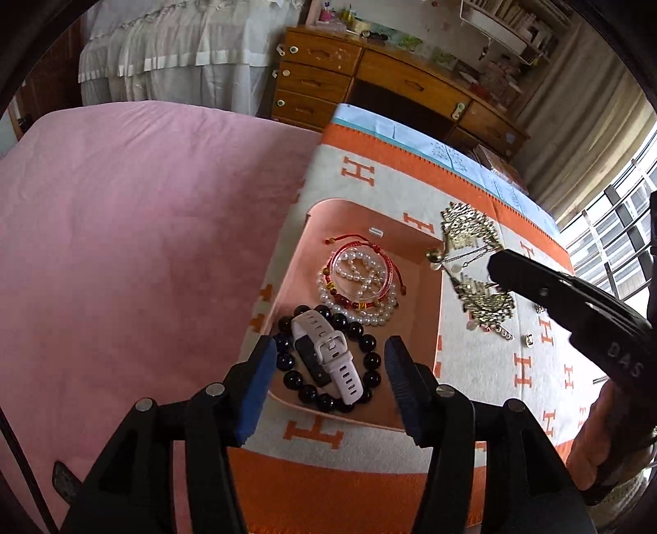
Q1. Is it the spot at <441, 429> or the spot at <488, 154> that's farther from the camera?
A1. Probably the spot at <488, 154>.

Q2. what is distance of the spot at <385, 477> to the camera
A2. About 16.3 cm from the camera.

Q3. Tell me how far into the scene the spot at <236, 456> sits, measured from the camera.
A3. Looks like 15.0 cm.

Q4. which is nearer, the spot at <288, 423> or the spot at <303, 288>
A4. The spot at <288, 423>, by the look of it.

